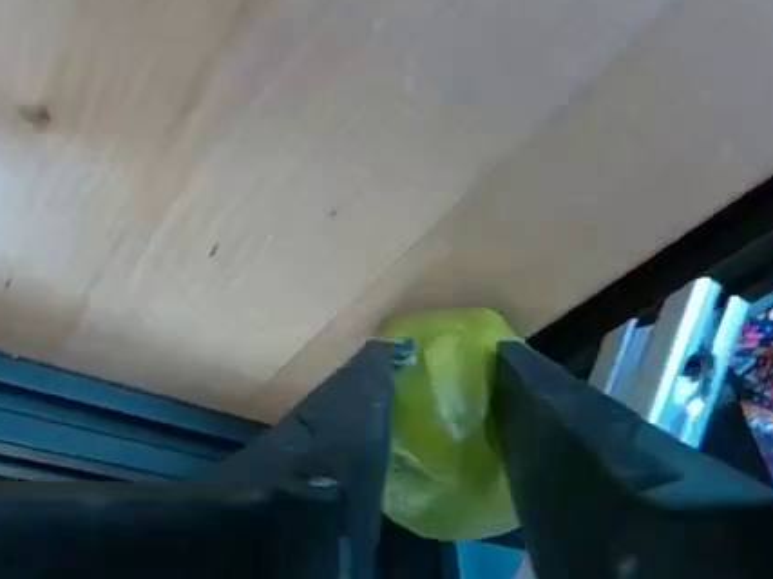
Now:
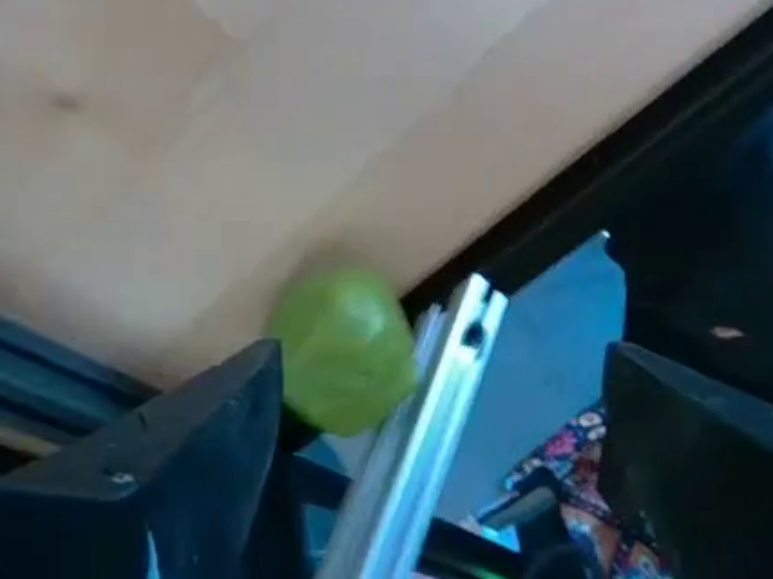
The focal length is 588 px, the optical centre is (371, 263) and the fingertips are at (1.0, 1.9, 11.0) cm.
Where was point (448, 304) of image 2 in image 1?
[656, 315]
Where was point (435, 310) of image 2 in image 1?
[630, 324]
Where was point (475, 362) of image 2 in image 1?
[698, 400]
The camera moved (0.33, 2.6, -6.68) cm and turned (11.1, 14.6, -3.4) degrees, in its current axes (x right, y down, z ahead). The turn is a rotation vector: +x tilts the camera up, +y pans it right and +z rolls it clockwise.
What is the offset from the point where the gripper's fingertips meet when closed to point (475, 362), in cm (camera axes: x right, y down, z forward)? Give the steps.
Match in image 1: (698, 400)
Lens distortion: small
Without the rotation = (698, 400) rotated by (-11.1, -14.6, 3.4) degrees = (526, 522)
Parallax in y = 522 − 362 = 160 px
Pixels from centre = 522 − 263 = 259 px
Depth = (focal length × move down − pixels from centre × move ahead) ÷ parallax = (588 × 2.6 − 259 × (-6.68)) ÷ 160 = (1528.8 − (-1730.12)) ÷ 160 = 3258.92 ÷ 160 = 20.4 cm
Right of the camera = (x − centre x) × depth ÷ focal length = (475 − 371) × 20.4 ÷ 588 = 3.6 cm
Down from the camera = (y − centre y) × depth ÷ focal length = (362 − 263) × 20.4 ÷ 588 = 3.4 cm
From the fingertips = (right, down, depth) − fingertips = (3.6, 3.4, 20.4) − (1.0, 1.9, 11.0) = (2.6, 1.5, 9.4) cm
Between the fingers? no
